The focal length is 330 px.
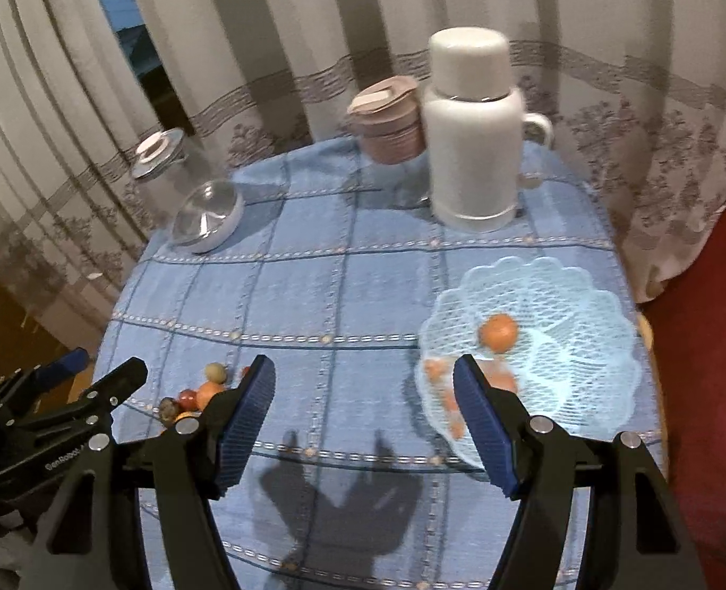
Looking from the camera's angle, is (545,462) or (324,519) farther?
(324,519)

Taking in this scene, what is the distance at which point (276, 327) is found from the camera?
15.67 inches

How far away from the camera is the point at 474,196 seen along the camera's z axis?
366 millimetres

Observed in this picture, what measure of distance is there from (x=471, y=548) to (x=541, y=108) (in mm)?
669

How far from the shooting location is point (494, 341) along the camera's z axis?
0.988 ft

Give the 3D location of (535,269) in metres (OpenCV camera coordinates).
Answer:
(0.180, -0.025, 0.309)

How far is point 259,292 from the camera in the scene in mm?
430

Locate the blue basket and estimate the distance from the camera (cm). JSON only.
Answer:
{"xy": [578, 302], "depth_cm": 29.2}

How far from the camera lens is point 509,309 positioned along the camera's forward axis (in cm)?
32.9

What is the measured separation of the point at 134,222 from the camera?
71.1 cm

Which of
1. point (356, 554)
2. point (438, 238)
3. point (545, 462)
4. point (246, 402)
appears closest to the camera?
point (545, 462)

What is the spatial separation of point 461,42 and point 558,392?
358mm

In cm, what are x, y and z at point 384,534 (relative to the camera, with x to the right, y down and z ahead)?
(2.0, 22.5, 24.6)

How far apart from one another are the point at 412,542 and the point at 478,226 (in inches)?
14.63

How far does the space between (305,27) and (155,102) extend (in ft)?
1.34

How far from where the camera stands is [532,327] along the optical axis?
12.65 inches

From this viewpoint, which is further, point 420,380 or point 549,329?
point 549,329

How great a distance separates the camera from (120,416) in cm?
36.3
